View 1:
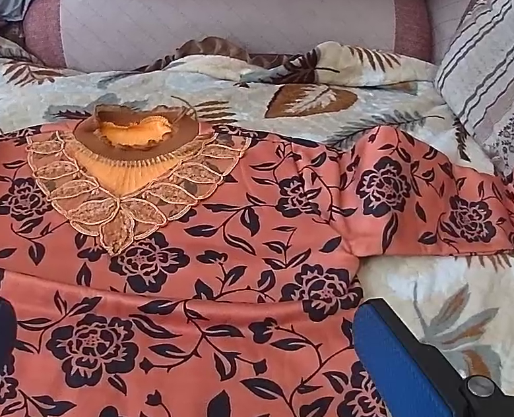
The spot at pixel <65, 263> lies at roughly 34.6 cm from the camera.
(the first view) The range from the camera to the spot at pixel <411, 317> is 35.1 cm.
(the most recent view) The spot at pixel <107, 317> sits 31.1 cm from the camera.
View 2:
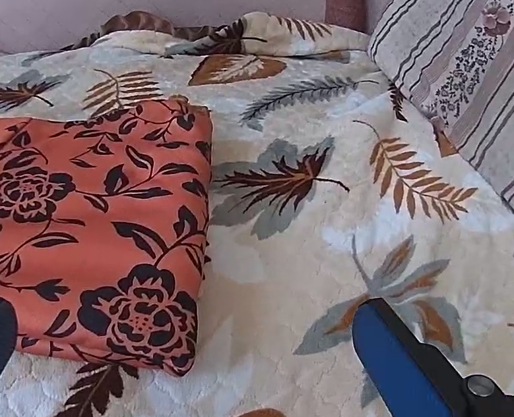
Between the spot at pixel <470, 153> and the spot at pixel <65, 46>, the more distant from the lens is the spot at pixel <65, 46>.
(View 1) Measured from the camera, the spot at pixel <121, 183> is 43.1 cm away.
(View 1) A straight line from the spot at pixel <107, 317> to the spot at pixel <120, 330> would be 1.6 cm long.
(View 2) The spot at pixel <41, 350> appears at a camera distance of 21.5 cm.
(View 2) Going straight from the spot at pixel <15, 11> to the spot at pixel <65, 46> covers 11.3 cm.
